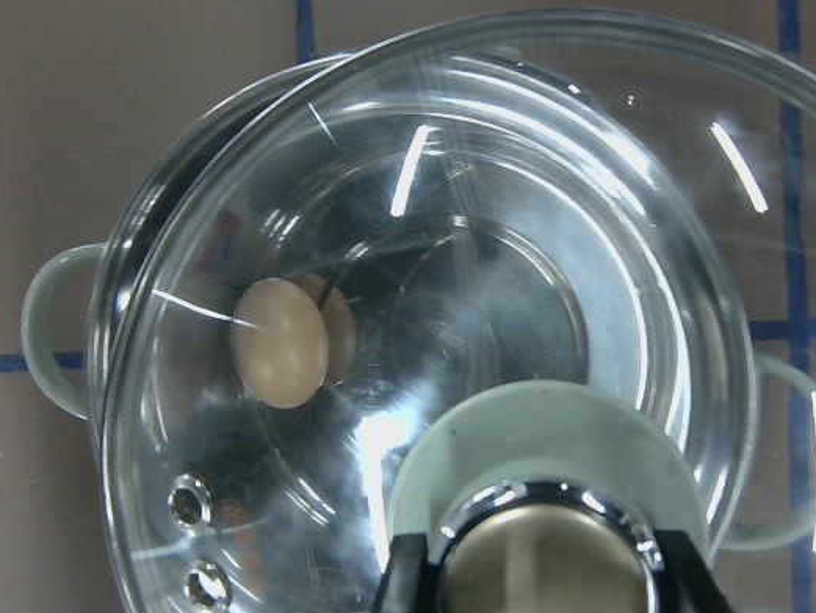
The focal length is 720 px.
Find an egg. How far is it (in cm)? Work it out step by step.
Location: (278, 333)
Edge pixels: (279, 279), (279, 408)
Apparent size = 408 - 279 = 129 px
Real size ≈ 4.6 cm
Distance = focal length · real size / apparent size = 720 · 4.6 / 129 = 25.7 cm
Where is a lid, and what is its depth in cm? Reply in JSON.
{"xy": [563, 196], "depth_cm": 26.2}
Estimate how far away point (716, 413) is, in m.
0.270
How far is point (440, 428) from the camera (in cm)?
15.5
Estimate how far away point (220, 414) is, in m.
0.240
